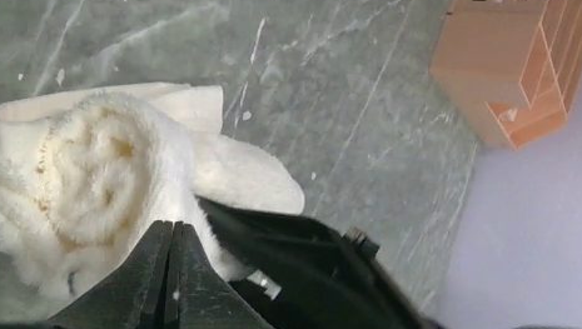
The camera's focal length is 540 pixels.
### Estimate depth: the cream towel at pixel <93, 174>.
201 mm

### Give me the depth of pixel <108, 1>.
244 mm

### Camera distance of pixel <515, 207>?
883 mm

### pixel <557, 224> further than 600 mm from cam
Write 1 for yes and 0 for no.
1

